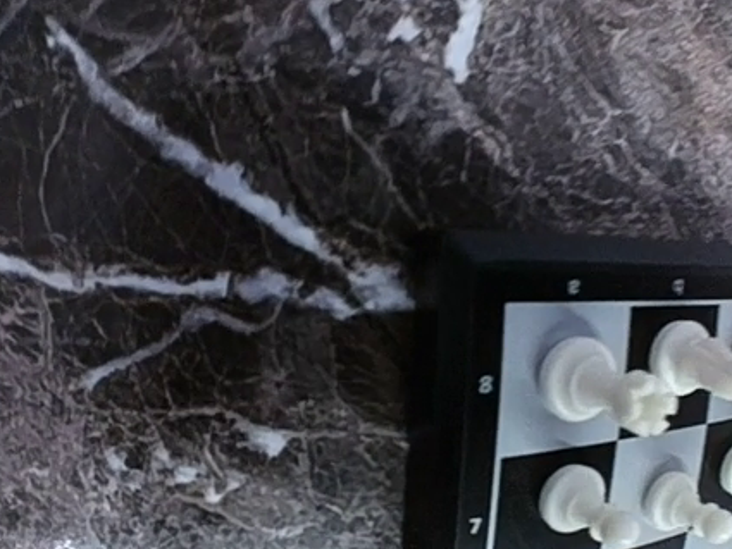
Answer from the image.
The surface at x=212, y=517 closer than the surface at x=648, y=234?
Yes
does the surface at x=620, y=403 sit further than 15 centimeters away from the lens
No
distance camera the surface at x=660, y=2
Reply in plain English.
14.3 centimeters or so.
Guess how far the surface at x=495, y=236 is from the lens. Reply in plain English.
Its depth is about 12.3 centimeters.
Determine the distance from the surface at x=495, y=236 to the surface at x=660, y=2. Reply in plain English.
My estimate is 9.3 centimeters.
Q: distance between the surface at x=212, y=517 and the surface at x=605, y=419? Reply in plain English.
The distance is about 9.1 centimeters.
